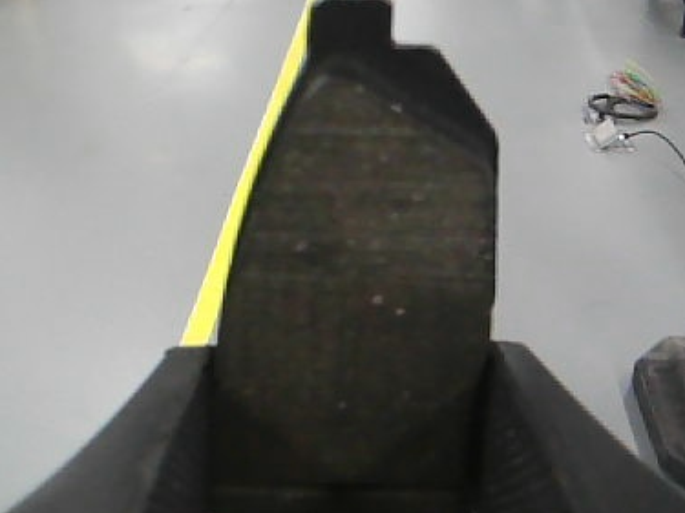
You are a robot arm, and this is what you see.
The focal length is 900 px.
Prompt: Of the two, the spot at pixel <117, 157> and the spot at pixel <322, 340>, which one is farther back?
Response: the spot at pixel <117, 157>

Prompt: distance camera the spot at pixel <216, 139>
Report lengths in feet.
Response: roughly 8 ft

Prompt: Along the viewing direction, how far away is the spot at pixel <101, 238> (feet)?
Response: roughly 7 ft

